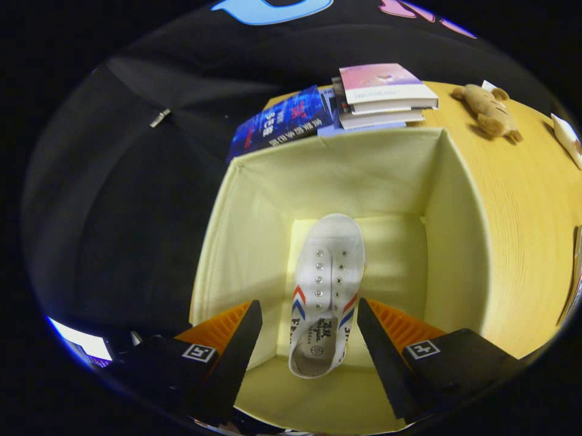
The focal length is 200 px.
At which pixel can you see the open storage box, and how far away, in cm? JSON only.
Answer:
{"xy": [464, 242], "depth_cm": 9.9}

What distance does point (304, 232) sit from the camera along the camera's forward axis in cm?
29.2

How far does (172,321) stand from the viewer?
0.609 metres

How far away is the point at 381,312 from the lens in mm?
107

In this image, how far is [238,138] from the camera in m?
0.478

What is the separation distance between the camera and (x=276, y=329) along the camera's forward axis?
0.251 m

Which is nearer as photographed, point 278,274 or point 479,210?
point 479,210

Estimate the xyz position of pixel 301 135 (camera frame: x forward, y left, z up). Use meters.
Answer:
(0.374, -0.017, 0.194)

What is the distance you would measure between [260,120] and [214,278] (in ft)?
1.500

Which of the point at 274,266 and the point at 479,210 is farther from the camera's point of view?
the point at 274,266

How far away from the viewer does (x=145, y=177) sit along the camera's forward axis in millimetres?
611

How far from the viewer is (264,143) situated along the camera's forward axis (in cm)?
39.6

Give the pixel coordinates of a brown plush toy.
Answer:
[488,111]

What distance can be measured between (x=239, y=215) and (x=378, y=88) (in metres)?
0.341

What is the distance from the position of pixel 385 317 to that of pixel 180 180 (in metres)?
0.861

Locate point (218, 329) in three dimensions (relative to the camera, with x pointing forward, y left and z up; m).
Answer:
(0.097, 0.046, -0.076)

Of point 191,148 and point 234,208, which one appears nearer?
point 234,208

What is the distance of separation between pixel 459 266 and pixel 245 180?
216 mm

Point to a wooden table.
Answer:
[531, 200]

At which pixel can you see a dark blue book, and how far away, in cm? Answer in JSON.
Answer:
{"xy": [281, 121], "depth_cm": 38.7}

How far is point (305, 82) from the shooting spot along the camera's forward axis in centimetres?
57.5
